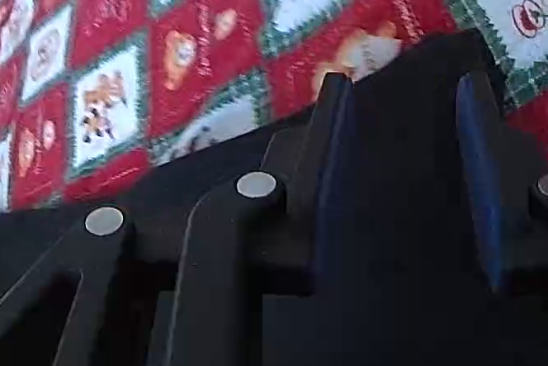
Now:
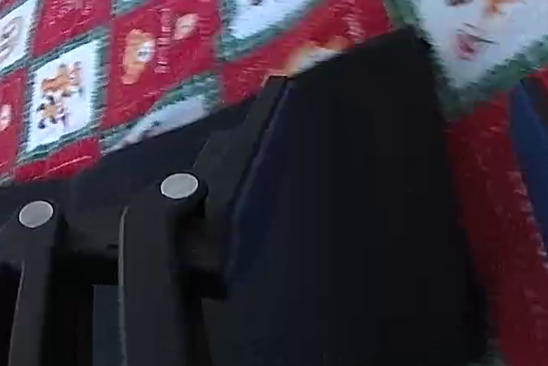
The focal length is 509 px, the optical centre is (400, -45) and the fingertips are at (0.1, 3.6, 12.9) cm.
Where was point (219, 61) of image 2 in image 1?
[265, 58]
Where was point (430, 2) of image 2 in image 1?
out of view
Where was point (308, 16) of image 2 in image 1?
[354, 2]
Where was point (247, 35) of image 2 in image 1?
[291, 28]
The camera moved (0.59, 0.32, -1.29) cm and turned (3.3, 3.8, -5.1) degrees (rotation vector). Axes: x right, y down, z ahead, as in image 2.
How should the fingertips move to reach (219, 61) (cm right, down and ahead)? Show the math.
Match in image 1: (265, 58)
Lens distortion: too large to triangulate
Estimated depth ≈ 25.1 cm
Right of the camera ≈ -9.4 cm
Down from the camera ≈ 5.5 cm
Offset = (right, down, depth) - fingertips = (-9.4, 5.5, 25.1) - (0.1, 3.6, 12.9) = (-9.5, 1.9, 12.2) cm
Between the fingers? no
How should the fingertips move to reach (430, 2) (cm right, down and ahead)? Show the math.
Match in image 1: out of view, so can't triangulate
Estimated depth ≈ 21.4 cm
Right of the camera = (x - centre x) * depth / focal length = (430 - 400) * 21.4 / 509 = 1.3 cm
Down from the camera = (y - centre y) * depth / focal length = (2 - (-45)) * 21.4 / 509 = 2.0 cm
Offset = (right, down, depth) - fingertips = (1.3, 2.0, 21.4) - (0.1, 3.6, 12.9) = (1.2, -1.6, 8.5) cm
Between the fingers? no
